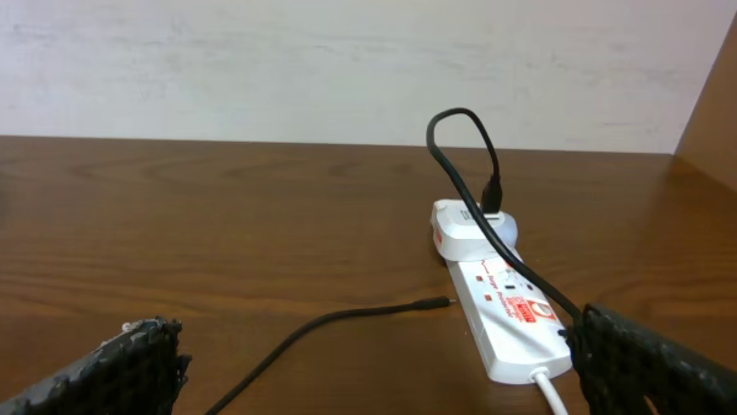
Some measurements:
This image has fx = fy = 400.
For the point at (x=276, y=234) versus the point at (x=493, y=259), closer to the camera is the point at (x=493, y=259).
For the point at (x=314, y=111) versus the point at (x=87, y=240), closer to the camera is the point at (x=87, y=240).
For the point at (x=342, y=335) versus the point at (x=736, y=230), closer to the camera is the point at (x=342, y=335).
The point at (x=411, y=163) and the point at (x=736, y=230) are 388 mm apart.
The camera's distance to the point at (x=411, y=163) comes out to 567 mm.
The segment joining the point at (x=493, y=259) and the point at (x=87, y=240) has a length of 383 mm.
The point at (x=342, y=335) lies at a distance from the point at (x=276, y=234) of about 146 mm.
